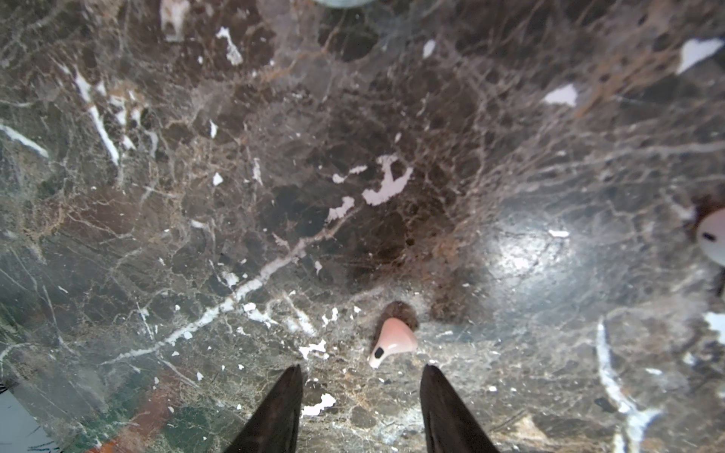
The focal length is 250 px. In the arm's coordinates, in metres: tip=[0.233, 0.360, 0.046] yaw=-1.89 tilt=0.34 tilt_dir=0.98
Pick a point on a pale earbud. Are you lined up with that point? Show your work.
Pale earbud: pixel (396, 340)
Going straight down, the gripper lands at: (377, 323)
Gap right in the picture ≈ 0.010 m
Gap up in the picture ≈ 0.003 m
Picture right, in the arm's axes = (cos(yaw), sin(yaw)) = (cos(-1.89), sin(-1.89)) = (-0.314, -0.949)
Picture up, in the arm's axes = (-sin(yaw), cos(yaw)) = (0.949, -0.314)
Move = gap right × picture right + gap up × picture up = 0.010 × (-0.314, -0.949) + 0.003 × (0.949, -0.314) = (0.000, -0.010) m
Target = tip + move = (0.233, 0.360) + (0.000, -0.010) = (0.233, 0.350) m
Distance to move = √(0.000² + (-0.010)²) = 0.010 m
Lined up (within 0.02 m)? 0.010 < 0.02, so yes
